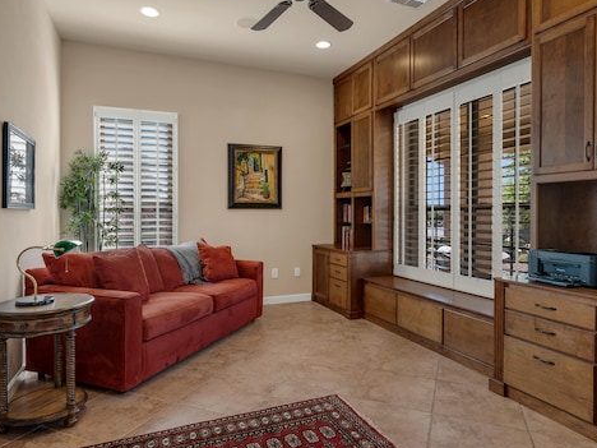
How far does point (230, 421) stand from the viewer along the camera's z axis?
7.85 ft

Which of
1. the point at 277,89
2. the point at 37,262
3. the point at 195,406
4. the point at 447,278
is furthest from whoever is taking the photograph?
the point at 277,89

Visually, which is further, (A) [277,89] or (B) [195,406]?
(A) [277,89]

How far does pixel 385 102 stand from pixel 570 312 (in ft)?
9.52

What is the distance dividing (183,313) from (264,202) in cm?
235

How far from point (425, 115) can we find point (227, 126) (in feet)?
7.86

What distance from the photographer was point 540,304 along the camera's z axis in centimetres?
249

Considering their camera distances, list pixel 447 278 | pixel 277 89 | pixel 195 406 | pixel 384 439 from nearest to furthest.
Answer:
pixel 384 439 < pixel 195 406 < pixel 447 278 < pixel 277 89

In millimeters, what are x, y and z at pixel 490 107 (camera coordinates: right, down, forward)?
(1663, -1007, 3457)

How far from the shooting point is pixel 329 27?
396 centimetres

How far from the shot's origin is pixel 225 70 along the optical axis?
5055 millimetres

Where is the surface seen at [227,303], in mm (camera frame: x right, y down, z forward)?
(-672, 749, 3846)

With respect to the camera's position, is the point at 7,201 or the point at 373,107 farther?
the point at 373,107

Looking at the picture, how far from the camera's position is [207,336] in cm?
357

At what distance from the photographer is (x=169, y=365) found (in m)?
3.11

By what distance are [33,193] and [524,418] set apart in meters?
3.77

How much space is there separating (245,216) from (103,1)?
272 centimetres

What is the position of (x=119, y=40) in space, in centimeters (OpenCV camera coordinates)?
(-195, -200, 433)

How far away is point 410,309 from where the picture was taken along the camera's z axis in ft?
12.8

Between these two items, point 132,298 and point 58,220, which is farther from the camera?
point 58,220

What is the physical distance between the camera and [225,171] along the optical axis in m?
5.07

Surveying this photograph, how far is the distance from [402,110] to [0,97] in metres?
3.77

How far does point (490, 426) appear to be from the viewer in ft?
7.70
